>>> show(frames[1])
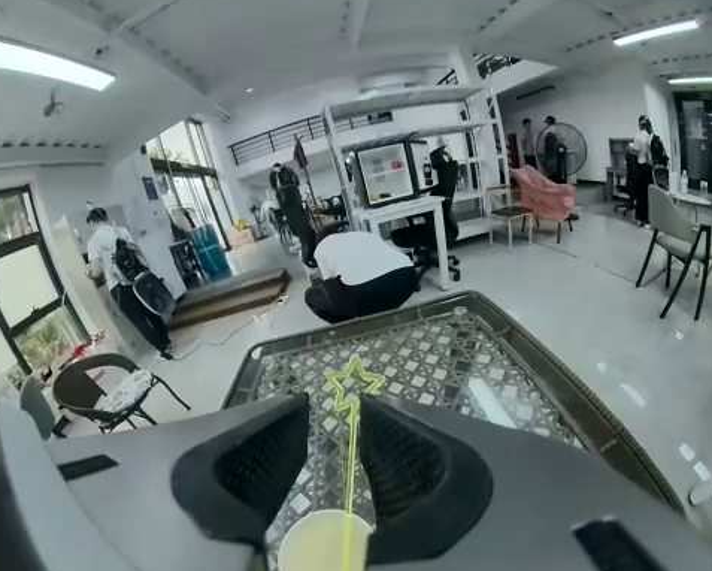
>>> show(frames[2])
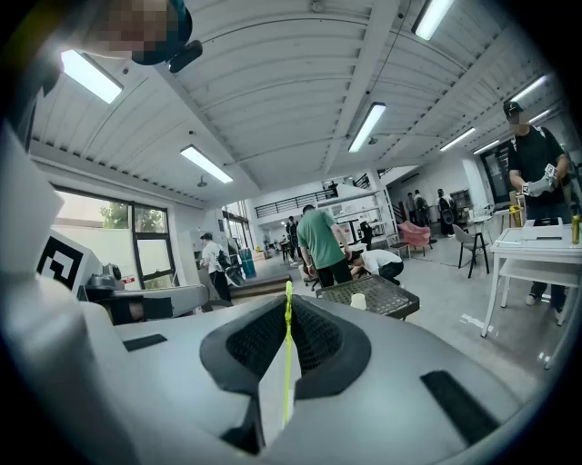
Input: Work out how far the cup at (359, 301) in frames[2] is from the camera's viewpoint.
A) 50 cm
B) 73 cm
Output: B
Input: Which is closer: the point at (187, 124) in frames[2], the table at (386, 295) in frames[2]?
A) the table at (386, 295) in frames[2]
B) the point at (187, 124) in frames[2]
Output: A
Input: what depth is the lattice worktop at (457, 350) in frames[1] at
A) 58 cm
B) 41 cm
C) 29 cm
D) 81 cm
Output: B
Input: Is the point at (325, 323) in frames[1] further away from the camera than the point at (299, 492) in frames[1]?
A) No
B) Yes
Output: B
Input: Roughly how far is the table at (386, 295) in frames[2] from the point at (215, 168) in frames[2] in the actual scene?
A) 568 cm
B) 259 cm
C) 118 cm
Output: B
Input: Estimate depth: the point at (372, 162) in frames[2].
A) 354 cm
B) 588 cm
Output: A
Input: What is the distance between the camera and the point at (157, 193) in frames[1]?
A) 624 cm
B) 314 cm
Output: B
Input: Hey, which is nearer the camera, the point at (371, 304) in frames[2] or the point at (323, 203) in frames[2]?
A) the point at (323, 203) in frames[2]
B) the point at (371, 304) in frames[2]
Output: B
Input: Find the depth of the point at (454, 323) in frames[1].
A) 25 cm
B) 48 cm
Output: B
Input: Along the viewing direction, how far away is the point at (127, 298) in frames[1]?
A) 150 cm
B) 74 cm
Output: A
